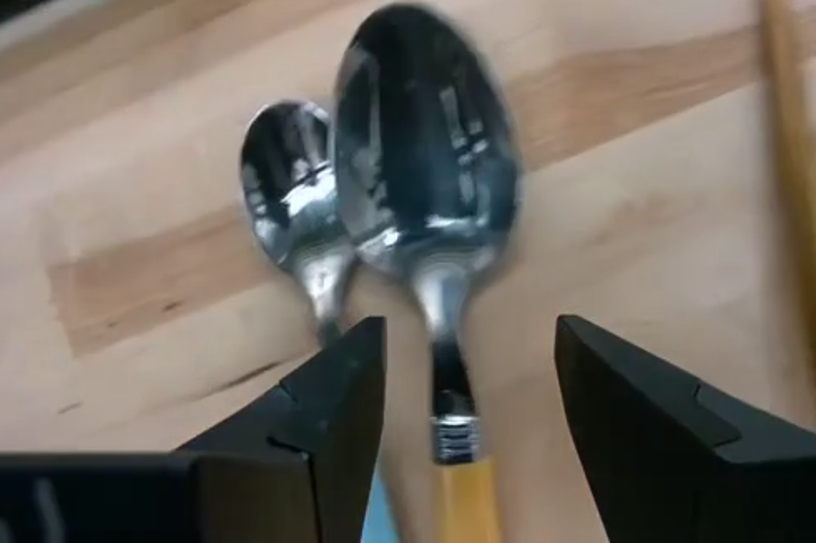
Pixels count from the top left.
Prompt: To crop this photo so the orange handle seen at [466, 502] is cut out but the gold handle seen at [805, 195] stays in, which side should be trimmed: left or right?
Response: left

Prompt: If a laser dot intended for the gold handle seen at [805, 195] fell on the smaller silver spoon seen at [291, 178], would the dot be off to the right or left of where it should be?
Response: left

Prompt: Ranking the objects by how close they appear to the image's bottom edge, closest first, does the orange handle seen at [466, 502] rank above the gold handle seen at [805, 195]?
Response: yes

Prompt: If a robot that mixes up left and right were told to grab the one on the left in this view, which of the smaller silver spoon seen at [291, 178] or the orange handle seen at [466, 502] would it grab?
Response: the orange handle

